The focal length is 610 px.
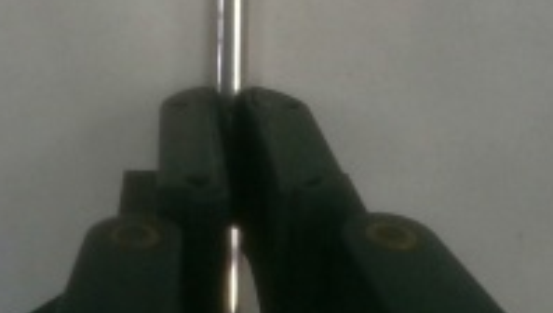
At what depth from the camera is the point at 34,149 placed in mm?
106

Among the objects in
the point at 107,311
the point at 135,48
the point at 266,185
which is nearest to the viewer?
the point at 107,311

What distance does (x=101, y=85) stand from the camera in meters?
0.105

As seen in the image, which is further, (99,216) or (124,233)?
(99,216)

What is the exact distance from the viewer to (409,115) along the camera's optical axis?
11.5cm

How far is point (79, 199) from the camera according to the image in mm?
109

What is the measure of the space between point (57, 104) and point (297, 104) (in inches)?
1.73

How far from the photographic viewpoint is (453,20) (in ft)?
0.370

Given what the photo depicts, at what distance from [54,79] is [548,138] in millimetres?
91

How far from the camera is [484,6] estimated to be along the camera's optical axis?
0.113 m

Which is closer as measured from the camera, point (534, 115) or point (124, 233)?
point (124, 233)

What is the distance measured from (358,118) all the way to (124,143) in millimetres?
43

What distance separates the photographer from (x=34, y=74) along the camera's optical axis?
102mm

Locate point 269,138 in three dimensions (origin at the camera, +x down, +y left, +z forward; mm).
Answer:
(-2, 1, 81)

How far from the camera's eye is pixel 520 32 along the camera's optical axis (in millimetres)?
115

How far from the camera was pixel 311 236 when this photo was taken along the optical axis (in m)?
0.070

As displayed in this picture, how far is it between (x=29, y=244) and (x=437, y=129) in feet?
0.256

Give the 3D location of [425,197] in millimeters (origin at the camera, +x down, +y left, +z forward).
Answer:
(7, -27, 119)

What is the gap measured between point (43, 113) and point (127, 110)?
0.015 m

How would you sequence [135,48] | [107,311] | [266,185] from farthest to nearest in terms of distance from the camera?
[135,48] → [266,185] → [107,311]

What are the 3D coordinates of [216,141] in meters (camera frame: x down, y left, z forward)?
(-0.002, 0.008, 0.083)

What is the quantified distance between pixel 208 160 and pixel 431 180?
5.6cm

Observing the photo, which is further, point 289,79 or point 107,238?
point 289,79
